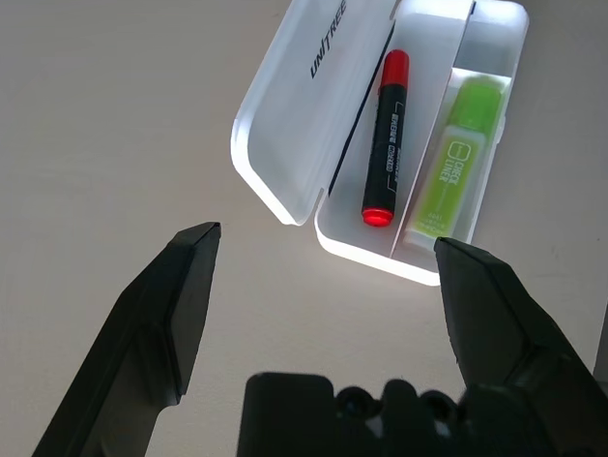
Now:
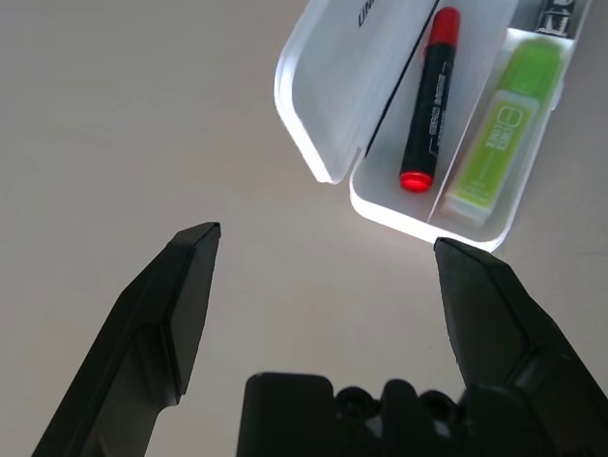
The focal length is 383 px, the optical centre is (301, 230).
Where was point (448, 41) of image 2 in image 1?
[398, 82]
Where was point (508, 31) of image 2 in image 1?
[453, 70]
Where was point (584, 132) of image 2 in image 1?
[528, 161]
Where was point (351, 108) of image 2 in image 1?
[310, 152]
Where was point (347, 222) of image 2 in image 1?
[314, 259]
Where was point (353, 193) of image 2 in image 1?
[318, 231]
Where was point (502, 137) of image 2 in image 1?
[453, 170]
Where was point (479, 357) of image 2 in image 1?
on the gripper
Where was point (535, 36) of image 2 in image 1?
[477, 74]
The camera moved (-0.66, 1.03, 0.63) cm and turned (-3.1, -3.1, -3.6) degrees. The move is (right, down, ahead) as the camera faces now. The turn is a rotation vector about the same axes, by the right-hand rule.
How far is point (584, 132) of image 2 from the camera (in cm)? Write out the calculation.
Same point in image 1: (528, 161)
Lens distortion: small
Without the rotation = (528, 161) rotated by (3.1, 3.1, 3.6) degrees = (564, 152)
Parallax in x = 564 - 584 = -20 px
Pixels from centre = 564 - 301 = 263 px
Depth = (focal length · move right - pixels from centre · move ahead) / parallax = (383 · (-0.66) - 263 · 0.63) / (-20) = (-252.78 - 165.69) / (-20) = -418.47 / (-20) = 20.9 cm
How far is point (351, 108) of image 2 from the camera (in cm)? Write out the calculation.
Same point in image 1: (310, 152)
Lens distortion: small
Without the rotation = (310, 152) rotated by (3.1, 3.1, 3.6) degrees = (337, 131)
Parallax in y = 131 - 108 = 23 px
Pixels from centre = 131 - 230 = -99 px
Depth = (focal length · move down - pixels from centre · move ahead) / parallax = (383 · 1.03 - (-99) · 0.63) / 23 = (394.49 - (-62.37)) / 23 = 456.86 / 23 = 19.9 cm
